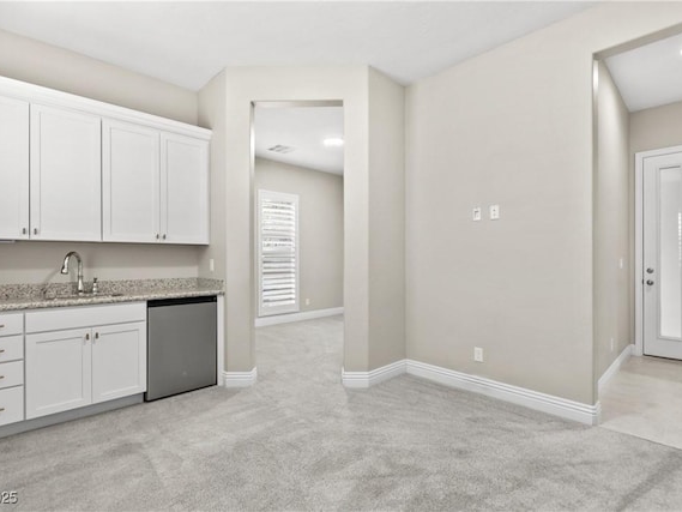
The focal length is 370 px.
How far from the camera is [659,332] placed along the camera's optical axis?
4.27 meters

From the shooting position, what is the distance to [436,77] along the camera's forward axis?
3522 millimetres

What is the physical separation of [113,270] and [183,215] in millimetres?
781

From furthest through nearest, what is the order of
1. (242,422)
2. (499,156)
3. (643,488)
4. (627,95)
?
(627,95) > (499,156) > (242,422) > (643,488)

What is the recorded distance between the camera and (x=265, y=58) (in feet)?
10.5

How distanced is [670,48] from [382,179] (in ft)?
8.21

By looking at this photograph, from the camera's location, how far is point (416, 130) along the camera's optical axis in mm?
3685

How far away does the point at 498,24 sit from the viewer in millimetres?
2807

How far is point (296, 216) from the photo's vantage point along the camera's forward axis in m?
6.77

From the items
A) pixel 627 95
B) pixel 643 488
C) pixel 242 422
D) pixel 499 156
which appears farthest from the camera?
pixel 627 95

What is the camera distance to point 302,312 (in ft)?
22.4

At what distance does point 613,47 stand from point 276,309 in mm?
5398

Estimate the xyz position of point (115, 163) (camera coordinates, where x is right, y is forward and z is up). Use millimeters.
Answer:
(-1855, 3031, 759)

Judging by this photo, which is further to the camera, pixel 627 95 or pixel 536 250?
pixel 627 95

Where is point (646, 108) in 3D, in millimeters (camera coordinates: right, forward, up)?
(3451, 4299, 1667)

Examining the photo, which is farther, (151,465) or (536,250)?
(536,250)

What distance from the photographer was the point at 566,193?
275cm

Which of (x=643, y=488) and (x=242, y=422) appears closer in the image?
(x=643, y=488)

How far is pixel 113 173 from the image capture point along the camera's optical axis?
9.92 ft

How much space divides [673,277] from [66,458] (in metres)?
5.73

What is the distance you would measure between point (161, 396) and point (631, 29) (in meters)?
4.28

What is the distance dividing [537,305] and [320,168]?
16.2ft

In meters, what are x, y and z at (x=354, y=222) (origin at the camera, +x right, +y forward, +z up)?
(0.12, 3.40, 0.31)
